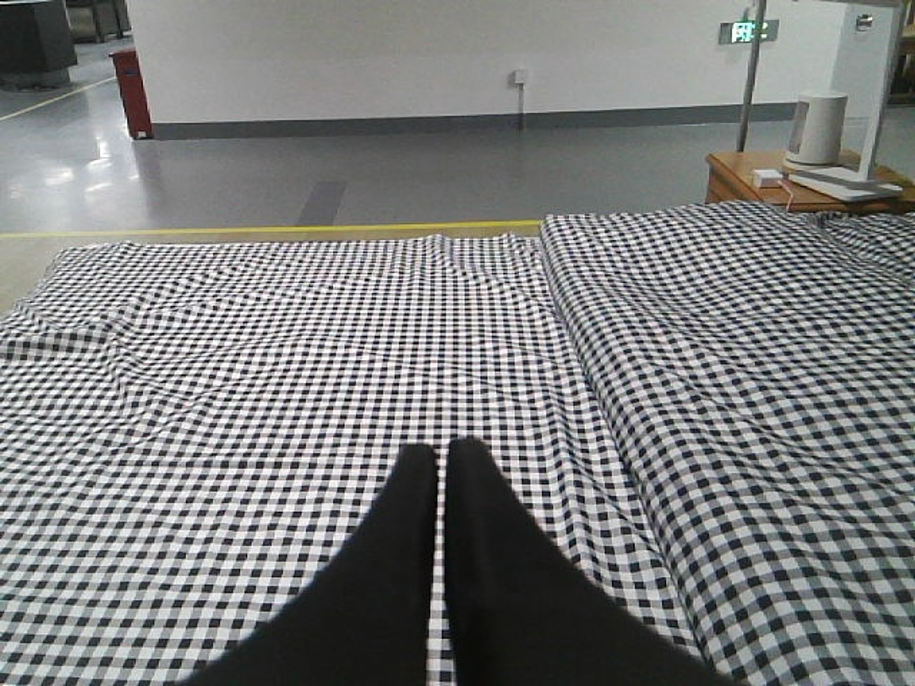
Can u tell how long the white cylinder is
Give it in m. A rough figure will do.
=> About 0.2 meters.
